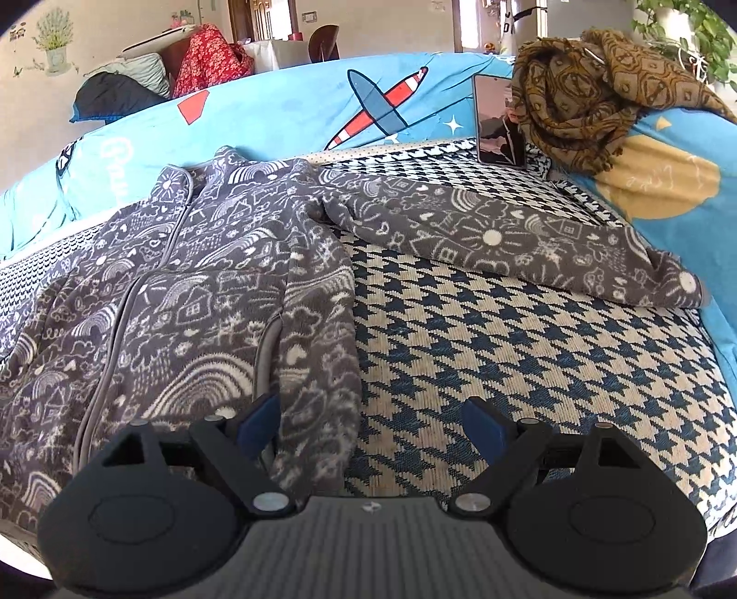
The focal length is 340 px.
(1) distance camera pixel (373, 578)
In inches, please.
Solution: The camera is 1.5 inches from pixel (373, 578).
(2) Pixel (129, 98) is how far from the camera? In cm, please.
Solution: Roughly 104.2 centimetres.
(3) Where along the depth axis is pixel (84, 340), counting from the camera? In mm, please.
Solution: It's 228 millimetres away.
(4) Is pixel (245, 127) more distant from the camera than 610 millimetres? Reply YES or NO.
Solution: NO.
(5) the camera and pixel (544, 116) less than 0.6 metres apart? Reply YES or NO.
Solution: YES.
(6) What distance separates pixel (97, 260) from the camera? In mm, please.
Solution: 330 millimetres or so.
